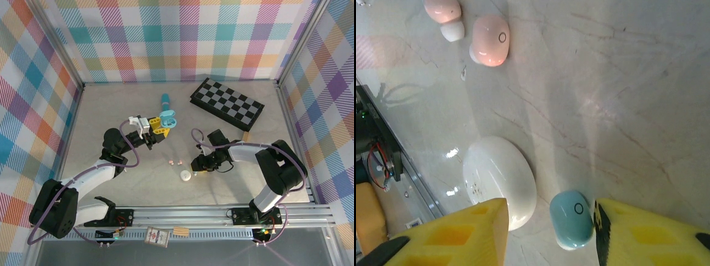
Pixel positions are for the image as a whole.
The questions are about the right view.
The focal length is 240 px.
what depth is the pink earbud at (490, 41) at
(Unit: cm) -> 9.9 centimeters
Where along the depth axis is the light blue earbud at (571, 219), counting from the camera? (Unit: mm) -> 90 millimeters
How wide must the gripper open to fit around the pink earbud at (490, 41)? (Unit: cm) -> 1.5 centimeters
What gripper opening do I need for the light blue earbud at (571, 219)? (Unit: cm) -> 1.6 centimeters
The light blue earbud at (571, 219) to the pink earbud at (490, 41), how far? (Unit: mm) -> 78 millimeters
